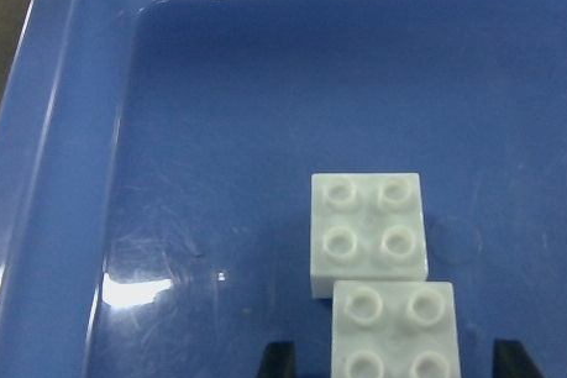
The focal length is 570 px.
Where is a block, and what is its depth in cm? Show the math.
Position in the image: (395, 363)
Edges: (333, 350), (458, 351)
Span in pixels = sqrt((458 - 333)^2 + (351 - 350)^2) = 125 px
Physical span: about 3.1 cm
Depth = focal length * physical span / span in pixels = 570 * 3.1 / 125 = 14.1 cm
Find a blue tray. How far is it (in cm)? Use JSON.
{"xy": [528, 48], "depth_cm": 22.4}
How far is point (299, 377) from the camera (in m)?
0.157
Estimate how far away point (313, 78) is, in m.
0.213
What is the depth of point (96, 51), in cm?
19.8
